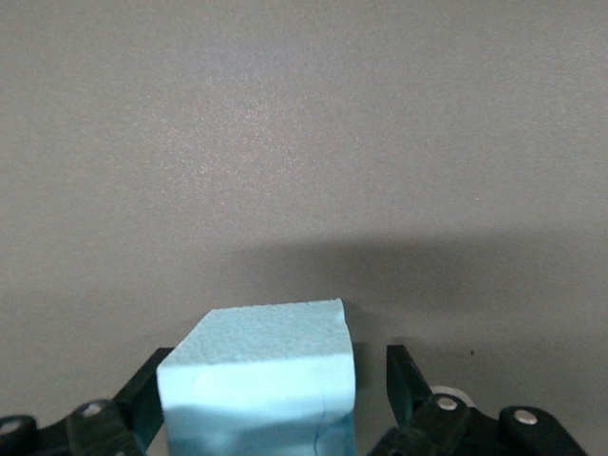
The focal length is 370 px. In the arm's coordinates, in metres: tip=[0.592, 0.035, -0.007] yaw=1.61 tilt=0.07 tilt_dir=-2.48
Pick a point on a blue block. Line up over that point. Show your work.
Blue block: pixel (258, 381)
Going straight down, the gripper lands at: (283, 371)
Offset right in the image ≈ 0.000 m
Offset up in the image ≈ 0.023 m, ignoring height (the point only appears below the landing spot because of the viewpoint)
Image right, in the arm's axes = (cos(yaw), sin(yaw)) = (cos(1.61), sin(1.61)) = (-0.039, 0.999)
Image up, in the arm's axes = (-sin(yaw), cos(yaw)) = (-0.999, -0.039)
Move = offset right × image right + offset up × image up = 0.000 × (-0.039, 0.999) + 0.023 × (-0.999, -0.039) = (-0.023, -0.001) m
Goal = tip + move = (0.592, 0.035) + (-0.023, -0.001) = (0.569, 0.034) m
Length of the move = √((-0.023)² + (-0.001)²) = 0.023 m
Lined up to begin with (within 0.02 m)? 0.023 ≥ 0.02, so no
